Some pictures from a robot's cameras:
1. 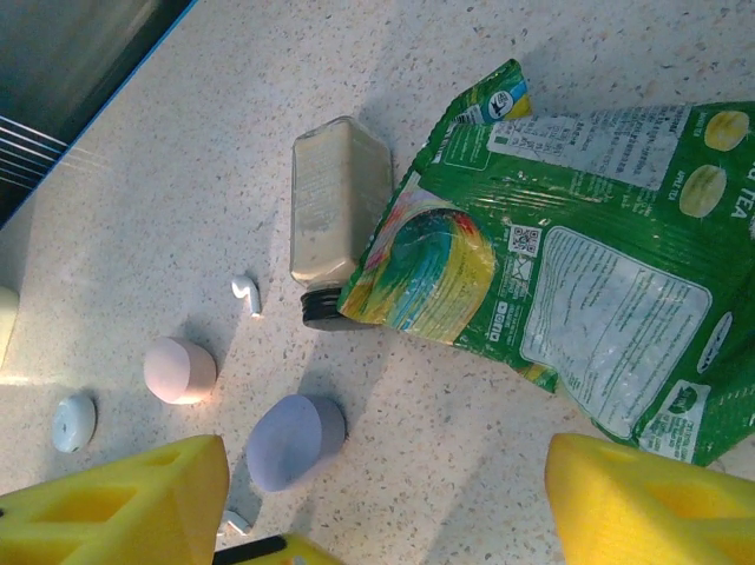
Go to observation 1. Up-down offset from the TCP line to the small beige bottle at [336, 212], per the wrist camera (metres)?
That's 0.005 meters up, gripper frame.
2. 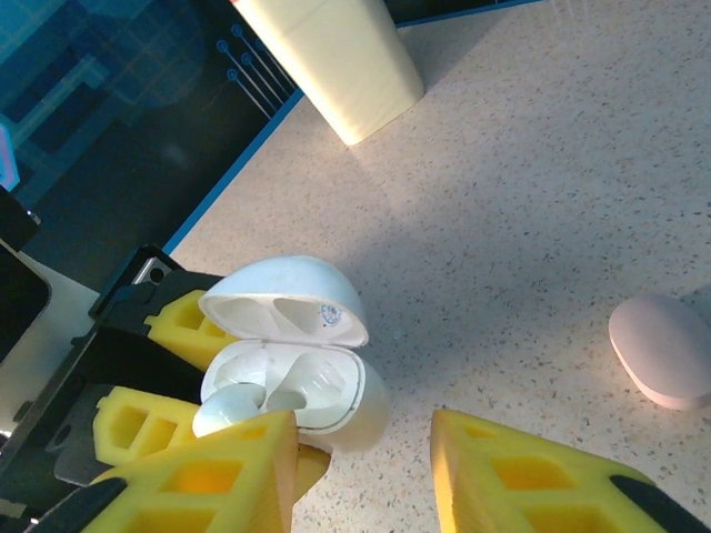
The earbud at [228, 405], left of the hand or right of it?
Left, as far as I can tell.
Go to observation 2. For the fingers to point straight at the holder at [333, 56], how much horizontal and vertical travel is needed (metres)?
Adjust 0.028 meters to the left and 0.074 meters up.
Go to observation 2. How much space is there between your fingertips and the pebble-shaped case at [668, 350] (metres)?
Something like 0.191 meters.
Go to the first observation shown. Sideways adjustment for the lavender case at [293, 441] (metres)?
That's 0.046 meters to the left.
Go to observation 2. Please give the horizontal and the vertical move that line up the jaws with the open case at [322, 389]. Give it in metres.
Move 0.009 meters to the left and 0.006 meters up to align with the open case at [322, 389].
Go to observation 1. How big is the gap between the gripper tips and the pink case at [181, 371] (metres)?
0.251 meters away.
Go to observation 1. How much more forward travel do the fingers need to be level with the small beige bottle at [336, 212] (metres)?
Looks like 0.150 meters.
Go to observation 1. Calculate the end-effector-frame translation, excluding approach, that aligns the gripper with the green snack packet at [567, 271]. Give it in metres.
0.067 meters to the right and 0.003 meters up should do it.
